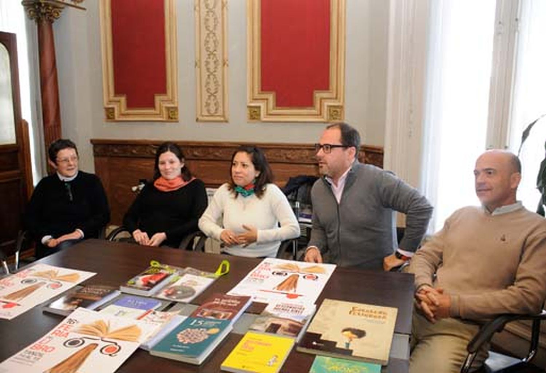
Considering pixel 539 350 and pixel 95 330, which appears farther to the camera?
pixel 539 350

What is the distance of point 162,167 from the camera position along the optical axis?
3.00 metres

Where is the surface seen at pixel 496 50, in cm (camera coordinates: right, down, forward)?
(131, -79, 266)

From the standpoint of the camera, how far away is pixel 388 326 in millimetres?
1359

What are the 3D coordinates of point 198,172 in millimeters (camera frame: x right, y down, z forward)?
(-682, -130, 4141)

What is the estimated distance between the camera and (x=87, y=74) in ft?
14.4

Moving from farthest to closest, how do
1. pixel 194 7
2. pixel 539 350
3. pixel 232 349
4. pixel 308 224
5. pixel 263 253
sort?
pixel 194 7, pixel 308 224, pixel 263 253, pixel 539 350, pixel 232 349

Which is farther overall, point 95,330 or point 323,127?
point 323,127

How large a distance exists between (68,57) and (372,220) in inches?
133

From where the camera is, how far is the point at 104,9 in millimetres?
4180

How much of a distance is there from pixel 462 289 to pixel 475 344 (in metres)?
0.40

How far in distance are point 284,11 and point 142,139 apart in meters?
1.76

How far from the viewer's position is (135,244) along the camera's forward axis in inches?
94.6

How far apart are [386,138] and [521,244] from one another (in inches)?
60.7

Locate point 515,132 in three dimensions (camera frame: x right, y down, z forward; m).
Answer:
(1.40, -0.31, 2.62)

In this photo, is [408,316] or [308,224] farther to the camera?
[308,224]

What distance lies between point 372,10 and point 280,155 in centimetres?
133

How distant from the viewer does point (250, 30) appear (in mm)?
3744

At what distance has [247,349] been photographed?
1.25 metres

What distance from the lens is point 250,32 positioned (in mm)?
3748

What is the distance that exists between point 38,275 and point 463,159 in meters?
2.49

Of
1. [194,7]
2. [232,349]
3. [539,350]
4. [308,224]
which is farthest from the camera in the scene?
[194,7]

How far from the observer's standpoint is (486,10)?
2.74 meters
